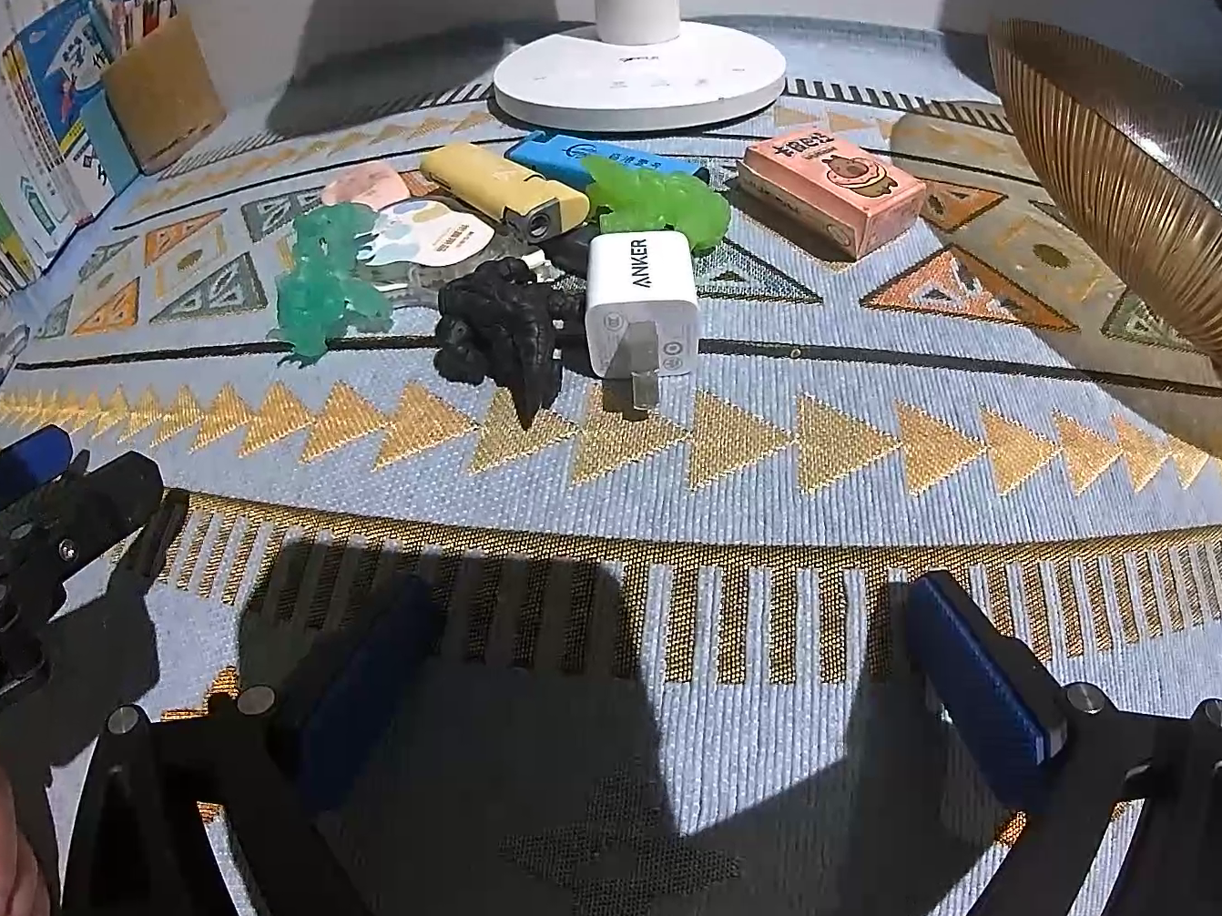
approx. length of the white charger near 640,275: 4.5 centimeters
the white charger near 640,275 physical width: 2.6 centimeters
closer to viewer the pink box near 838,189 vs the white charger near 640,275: the white charger
